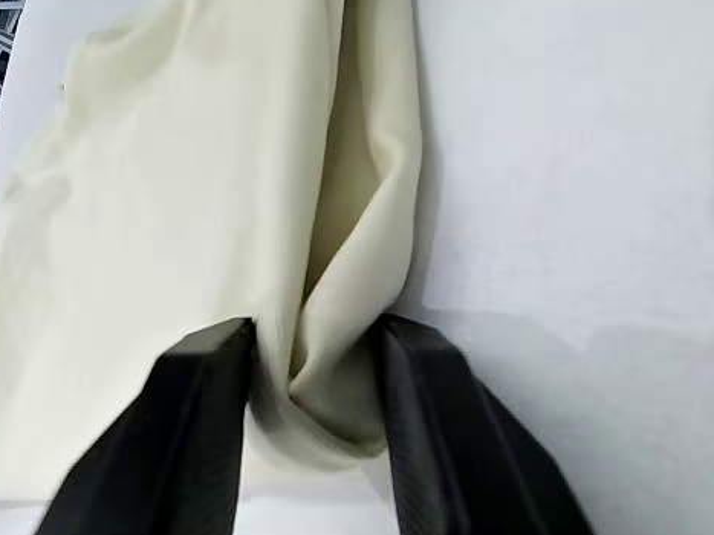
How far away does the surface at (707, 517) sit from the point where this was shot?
62 millimetres.
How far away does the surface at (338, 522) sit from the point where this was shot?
91 millimetres.
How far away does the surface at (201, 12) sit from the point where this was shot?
214 millimetres.
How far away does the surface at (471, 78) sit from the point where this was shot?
107 millimetres.
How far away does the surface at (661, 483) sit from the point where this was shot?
65 millimetres.
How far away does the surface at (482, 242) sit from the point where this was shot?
92 millimetres.
